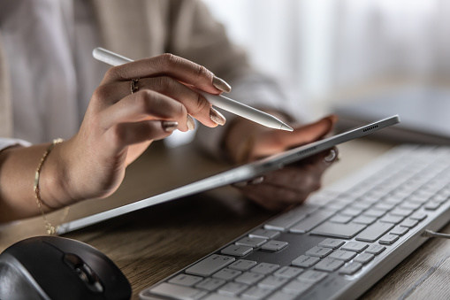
nearer to lens (the white stylus pen at column 210, row 97 / the silver tablet at column 234, row 173):
the silver tablet
direct distance the keyboard key at column 339, row 230–the gold bracelet at column 36, row 188:
22 cm
the gold bracelet at column 36, row 188 estimated length:
7 cm
the gold bracelet at column 36, row 188 depth from viewpoint:
53 cm
real length of the silver tablet at column 234, row 173:
21 cm
the keyboard key at column 339, row 230 distance to camera:
49 cm
3D distance between the white stylus pen at column 210, row 97 and the silver tablet at column 234, row 173:
9 cm
